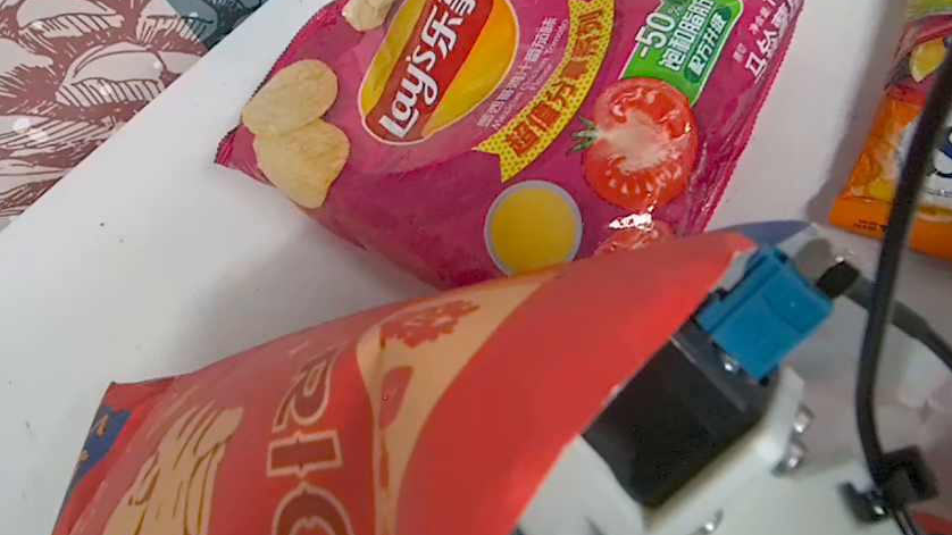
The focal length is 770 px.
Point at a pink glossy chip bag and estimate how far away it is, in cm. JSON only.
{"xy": [553, 89], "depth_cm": 33.4}
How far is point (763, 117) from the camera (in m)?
0.367
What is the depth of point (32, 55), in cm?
49.5
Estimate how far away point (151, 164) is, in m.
0.508
